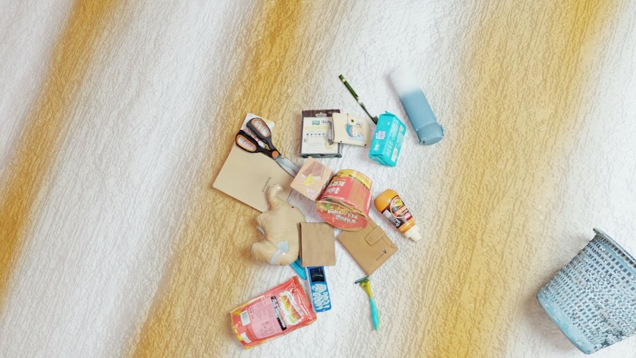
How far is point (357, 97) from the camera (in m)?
1.264
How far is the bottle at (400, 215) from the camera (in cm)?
115.1
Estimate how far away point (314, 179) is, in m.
1.171
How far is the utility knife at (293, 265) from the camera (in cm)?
123.3
